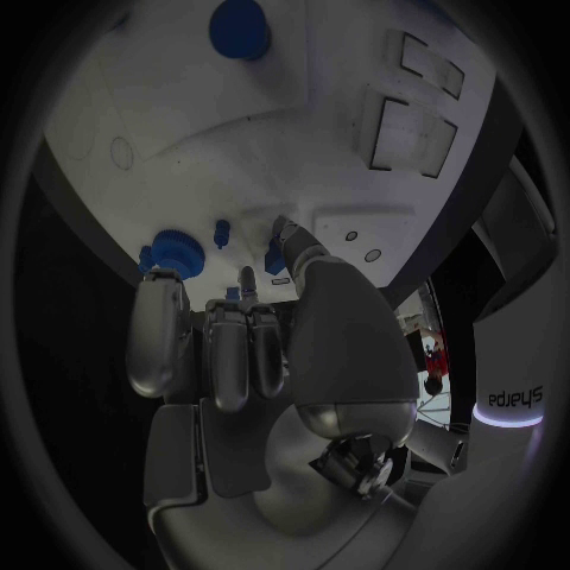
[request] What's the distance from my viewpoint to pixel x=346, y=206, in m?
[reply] 0.134 m
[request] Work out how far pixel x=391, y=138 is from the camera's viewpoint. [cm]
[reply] 8.3 cm
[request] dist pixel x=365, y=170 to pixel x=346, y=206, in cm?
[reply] 3.2 cm
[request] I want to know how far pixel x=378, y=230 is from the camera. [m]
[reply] 0.149 m
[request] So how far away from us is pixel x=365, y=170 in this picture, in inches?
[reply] 4.2 in
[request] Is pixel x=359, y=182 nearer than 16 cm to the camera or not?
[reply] yes
